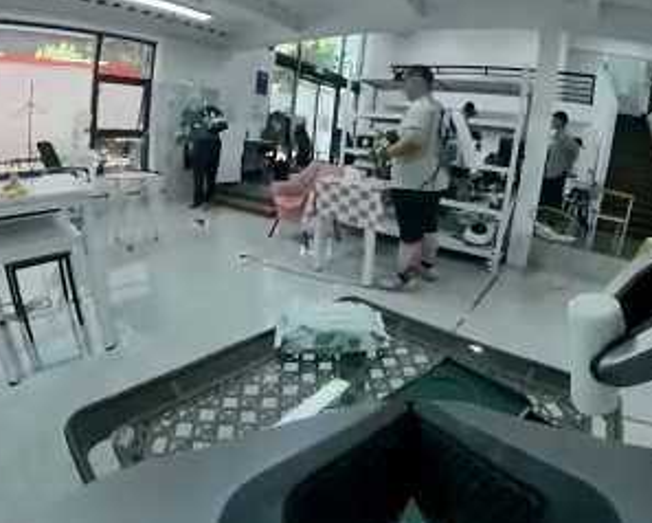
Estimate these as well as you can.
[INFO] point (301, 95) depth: 534.6 cm
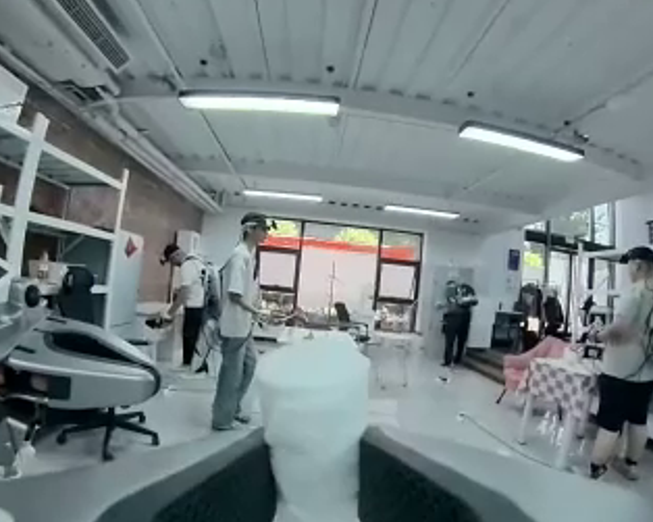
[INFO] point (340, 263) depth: 482.4 cm
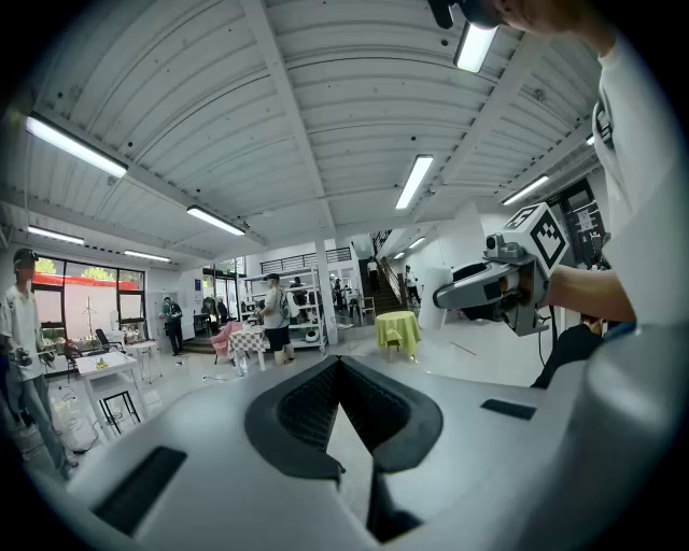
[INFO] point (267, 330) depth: 238.4 cm
